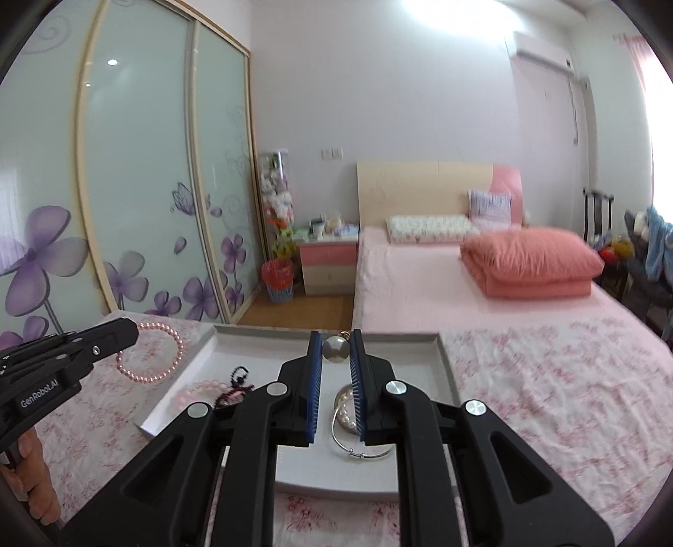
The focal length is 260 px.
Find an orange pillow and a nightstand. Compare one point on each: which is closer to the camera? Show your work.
Orange pillow: at (533, 255), depth: about 89.2 cm
Nightstand: at (330, 259), depth: about 198.8 cm
Comparison: 89.2 < 198.8
Closer: orange pillow
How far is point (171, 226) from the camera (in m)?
1.184
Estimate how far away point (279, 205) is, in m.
2.028
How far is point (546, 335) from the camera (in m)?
0.309
